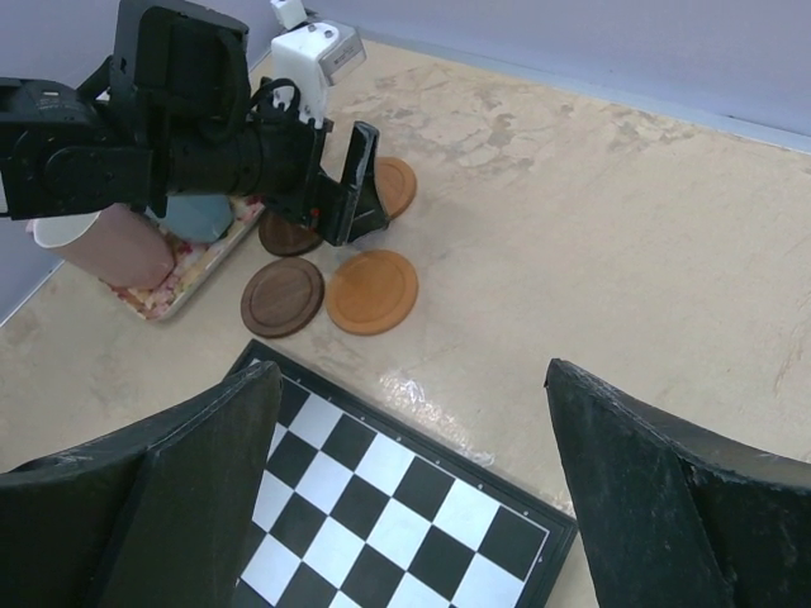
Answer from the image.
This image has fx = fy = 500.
1. The tan coaster at 373,290 is where the light blue cup has to end up. Which way does it move, left or right?
right
2. Is the dark coaster at 285,240 situated within 0.23 m of the tips of the gripper's fingers, straight-line? (yes/no)
no
